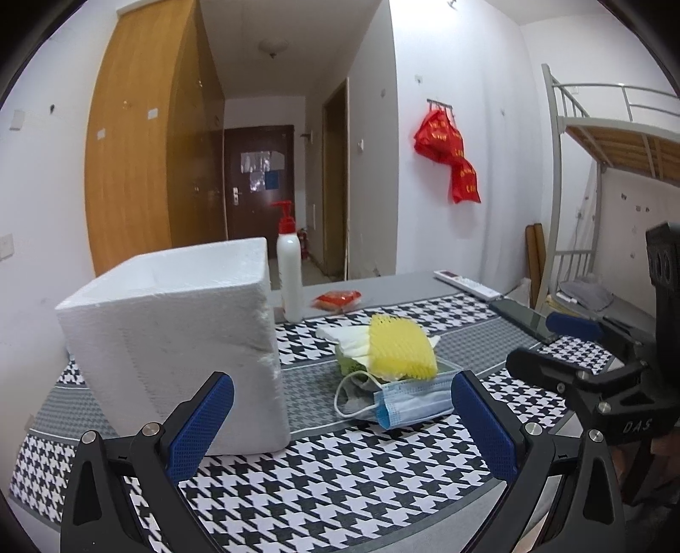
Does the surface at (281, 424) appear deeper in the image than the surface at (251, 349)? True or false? True
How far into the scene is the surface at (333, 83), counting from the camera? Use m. 2.03 meters
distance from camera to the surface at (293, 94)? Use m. 3.01 meters
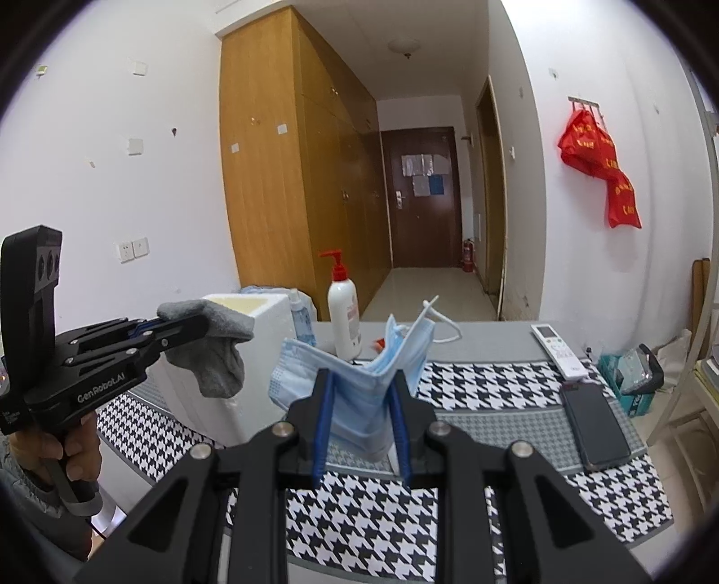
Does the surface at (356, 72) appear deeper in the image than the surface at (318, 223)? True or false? True
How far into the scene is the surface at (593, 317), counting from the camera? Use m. 1.12 meters
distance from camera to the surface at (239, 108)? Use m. 1.31 meters
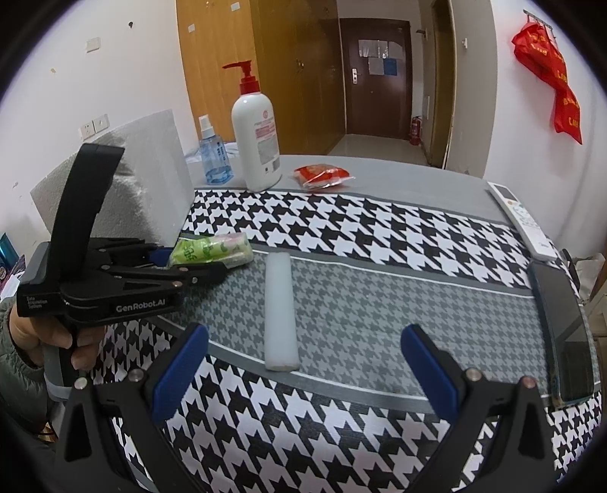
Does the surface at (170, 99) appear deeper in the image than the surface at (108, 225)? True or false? True
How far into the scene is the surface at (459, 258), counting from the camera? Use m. 0.20 meters
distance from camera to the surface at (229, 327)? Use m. 0.17 meters
